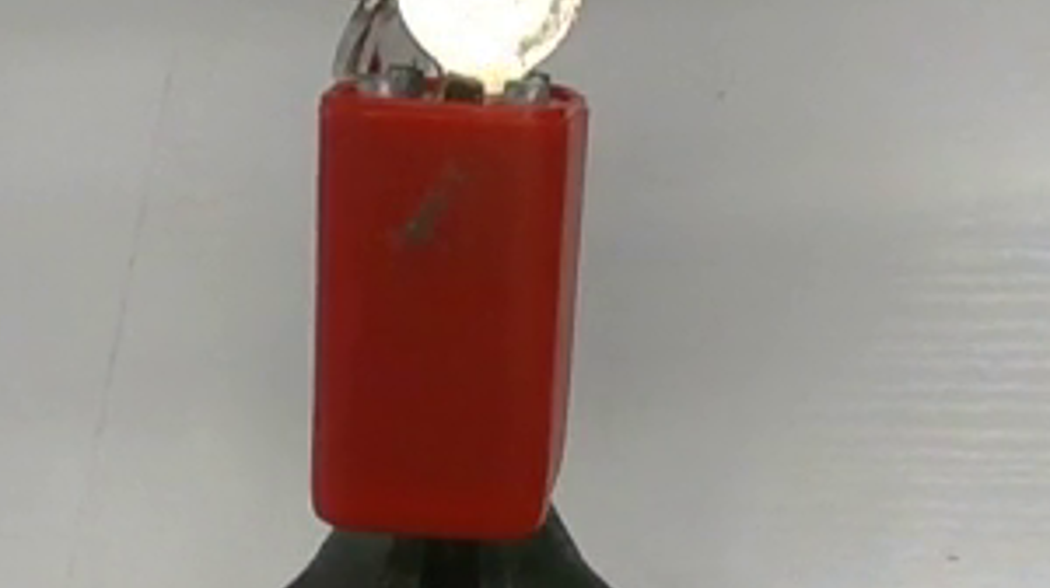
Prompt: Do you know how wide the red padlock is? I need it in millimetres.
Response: About 17mm, judging by the image.

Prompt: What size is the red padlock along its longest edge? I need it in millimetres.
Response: I'd guess 30mm.

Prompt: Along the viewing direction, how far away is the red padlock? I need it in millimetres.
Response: That's 90mm.

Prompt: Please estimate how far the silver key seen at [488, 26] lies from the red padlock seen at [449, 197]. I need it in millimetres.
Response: I get 18mm.

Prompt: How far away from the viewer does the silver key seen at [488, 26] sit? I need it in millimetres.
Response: About 101mm.

